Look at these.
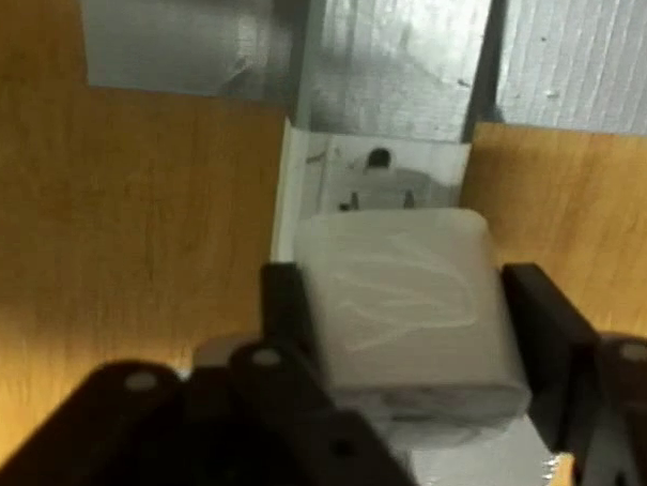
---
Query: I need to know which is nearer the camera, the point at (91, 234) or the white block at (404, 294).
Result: The white block at (404, 294)
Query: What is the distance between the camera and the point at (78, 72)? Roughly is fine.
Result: 0.20 meters
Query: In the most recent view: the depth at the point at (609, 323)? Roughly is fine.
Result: 0.24 meters
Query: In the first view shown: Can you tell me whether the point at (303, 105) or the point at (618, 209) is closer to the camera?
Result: The point at (303, 105)
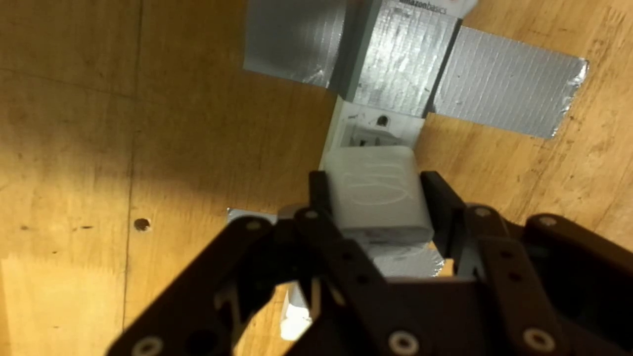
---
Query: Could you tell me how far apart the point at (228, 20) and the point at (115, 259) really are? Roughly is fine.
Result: 0.17 meters
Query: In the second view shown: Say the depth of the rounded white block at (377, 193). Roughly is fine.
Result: 0.15 meters
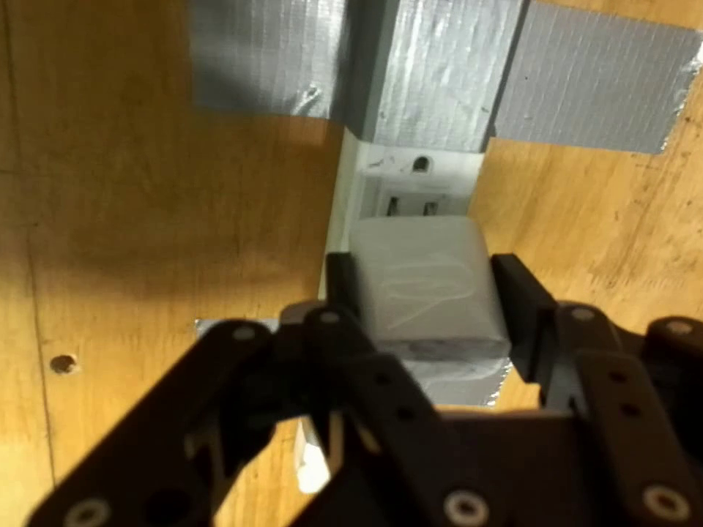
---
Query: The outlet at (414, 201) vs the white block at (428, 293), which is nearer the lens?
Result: The white block
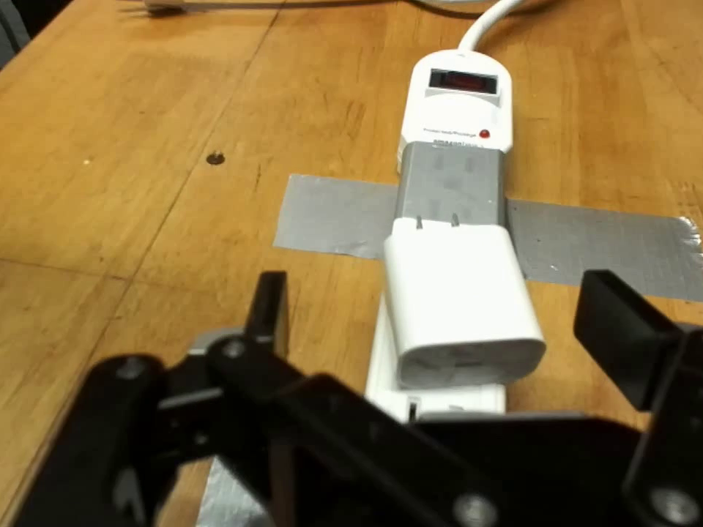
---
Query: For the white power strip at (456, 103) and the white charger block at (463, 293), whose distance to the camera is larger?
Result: The white power strip
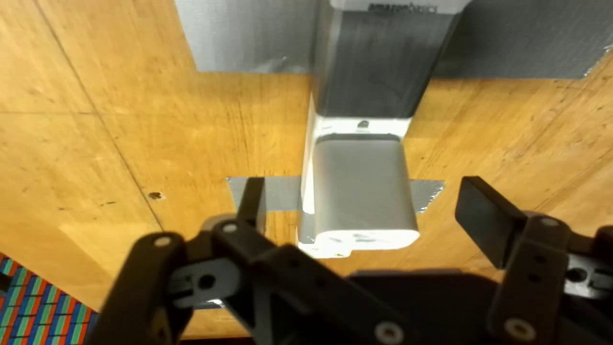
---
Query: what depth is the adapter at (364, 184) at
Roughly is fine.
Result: 0.16 meters
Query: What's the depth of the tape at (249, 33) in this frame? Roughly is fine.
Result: 0.15 meters
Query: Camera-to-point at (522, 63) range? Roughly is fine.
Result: 0.17 meters
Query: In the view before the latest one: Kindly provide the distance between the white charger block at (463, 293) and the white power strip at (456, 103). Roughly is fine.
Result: 0.12 meters
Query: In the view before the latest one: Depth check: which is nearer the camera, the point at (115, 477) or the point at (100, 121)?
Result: The point at (115, 477)
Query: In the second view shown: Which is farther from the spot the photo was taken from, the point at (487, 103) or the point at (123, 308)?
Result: The point at (123, 308)
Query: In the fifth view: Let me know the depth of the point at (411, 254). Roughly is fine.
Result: 0.36 meters
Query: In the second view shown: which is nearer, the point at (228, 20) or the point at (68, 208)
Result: The point at (228, 20)
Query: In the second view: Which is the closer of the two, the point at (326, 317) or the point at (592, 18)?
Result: The point at (326, 317)
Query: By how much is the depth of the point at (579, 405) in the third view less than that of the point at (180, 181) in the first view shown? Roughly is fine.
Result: 0.12 meters
